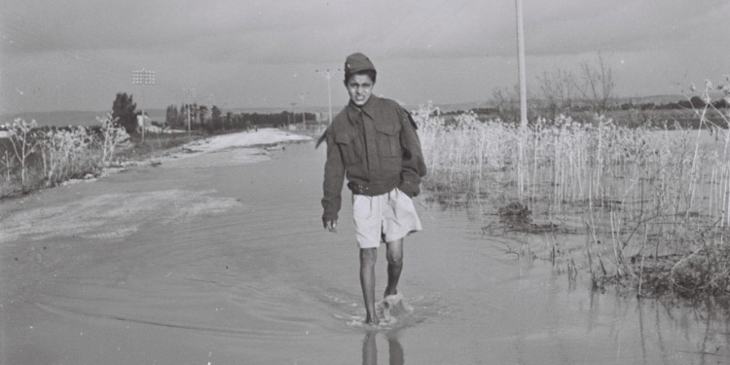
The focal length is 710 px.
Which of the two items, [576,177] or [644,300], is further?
[576,177]

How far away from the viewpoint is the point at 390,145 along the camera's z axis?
5.06 metres

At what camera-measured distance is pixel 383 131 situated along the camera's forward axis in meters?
4.99

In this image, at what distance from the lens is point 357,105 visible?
5.03 metres

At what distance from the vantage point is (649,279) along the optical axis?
5770 millimetres

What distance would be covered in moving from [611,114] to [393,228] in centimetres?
1997

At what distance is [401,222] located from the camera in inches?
205

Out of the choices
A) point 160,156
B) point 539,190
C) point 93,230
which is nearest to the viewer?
point 93,230

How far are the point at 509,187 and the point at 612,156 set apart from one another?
459 centimetres

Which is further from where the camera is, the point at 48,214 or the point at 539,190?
the point at 539,190

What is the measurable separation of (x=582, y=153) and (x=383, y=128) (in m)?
11.3

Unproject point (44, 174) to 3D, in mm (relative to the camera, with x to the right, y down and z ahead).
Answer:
(-8374, -203, 18500)

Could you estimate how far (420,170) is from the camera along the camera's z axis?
5270mm

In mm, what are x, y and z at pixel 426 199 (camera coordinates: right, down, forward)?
(1206, 323, 13820)

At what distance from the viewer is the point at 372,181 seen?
506cm

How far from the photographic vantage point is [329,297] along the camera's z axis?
236 inches

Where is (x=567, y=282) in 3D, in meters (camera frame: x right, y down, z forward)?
(1.78, 0.88, 6.22)

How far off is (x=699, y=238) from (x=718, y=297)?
1144 millimetres

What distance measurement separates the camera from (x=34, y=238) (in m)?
9.37

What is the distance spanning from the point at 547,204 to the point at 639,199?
5.20 feet

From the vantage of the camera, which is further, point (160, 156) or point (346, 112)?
point (160, 156)

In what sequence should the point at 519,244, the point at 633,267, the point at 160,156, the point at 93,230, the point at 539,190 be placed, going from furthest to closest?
1. the point at 160,156
2. the point at 539,190
3. the point at 93,230
4. the point at 519,244
5. the point at 633,267

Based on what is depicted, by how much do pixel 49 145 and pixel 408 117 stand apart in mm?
16188
